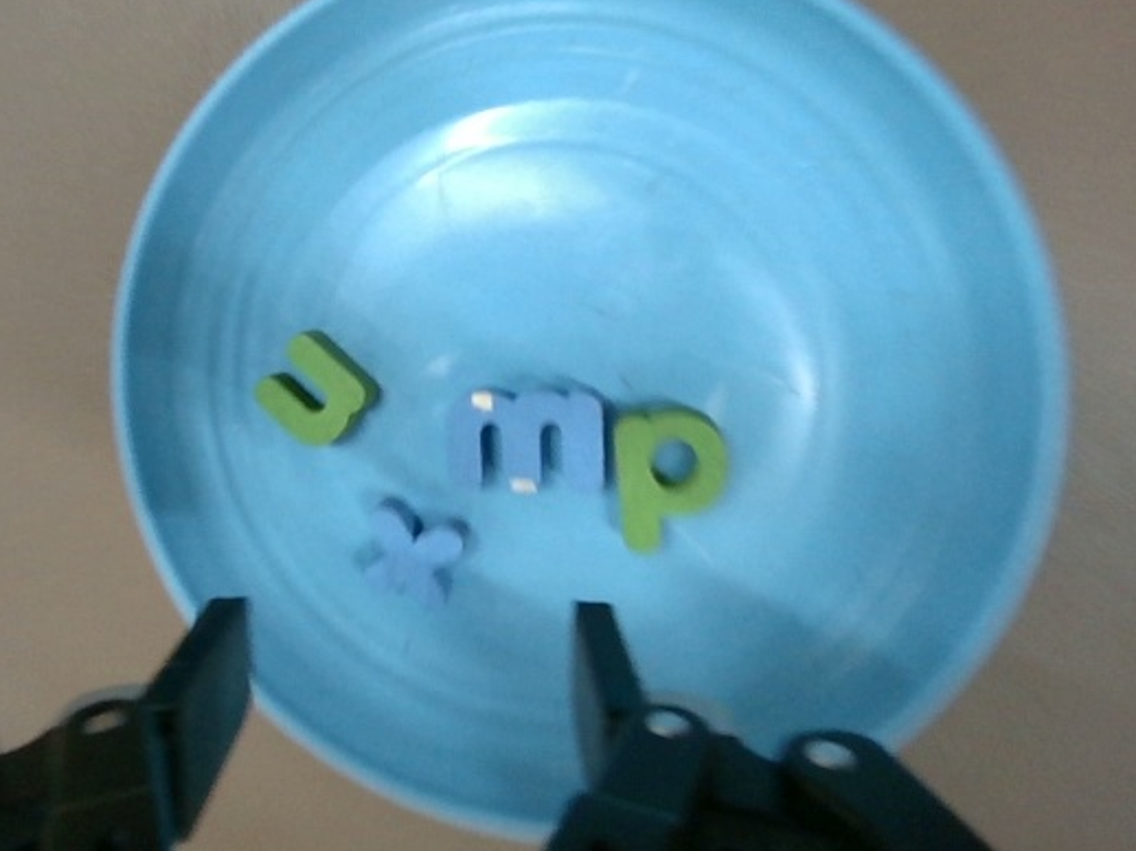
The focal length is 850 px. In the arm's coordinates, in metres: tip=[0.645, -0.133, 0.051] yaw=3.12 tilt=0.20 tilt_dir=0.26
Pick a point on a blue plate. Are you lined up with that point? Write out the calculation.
Blue plate: at (621, 163)
Spot straight below the gripper: (458, 568)
Error right in the image ≈ 0.040 m
Error up in the image ≈ 0.098 m
Image right, in the arm's axes = (cos(yaw), sin(yaw)) = (cos(3.12), sin(3.12)) = (-1.000, 0.022)
Image up, in the arm's axes = (-sin(yaw), cos(yaw)) = (-0.022, -1.000)
Move = error right × image right + error up × image up = 0.040 × (-1.000, 0.022) + 0.098 × (-0.022, -1.000) = (-0.042, -0.097) m
Goal = tip + move = (0.645, -0.133) + (-0.042, -0.097) = (0.603, -0.230) m
Length of the move = √((-0.042)² + (-0.097)²) = 0.106 m
Lined up (within 0.02 m)? 0.106 ≥ 0.02, so no
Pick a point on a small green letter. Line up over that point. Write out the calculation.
Small green letter: at (652, 494)
Spot straight below the gripper: (458, 568)
Error right in the image ≈ 0.047 m
Error up in the image ≈ 0.023 m
Image right, in the arm's axes = (cos(yaw), sin(yaw)) = (cos(3.12), sin(3.12)) = (-1.000, 0.022)
Image up, in the arm's axes = (-sin(yaw), cos(yaw)) = (-0.022, -1.000)
Move = error right × image right + error up × image up = 0.047 × (-1.000, 0.022) + 0.023 × (-0.022, -1.000) = (-0.048, -0.022) m
Goal = tip + move = (0.645, -0.133) + (-0.048, -0.022) = (0.597, -0.155) m
Length of the move = √((-0.048)² + (-0.022)²) = 0.053 m
Lined up to begin with (within 0.02 m)? 0.053 ≥ 0.02, so no
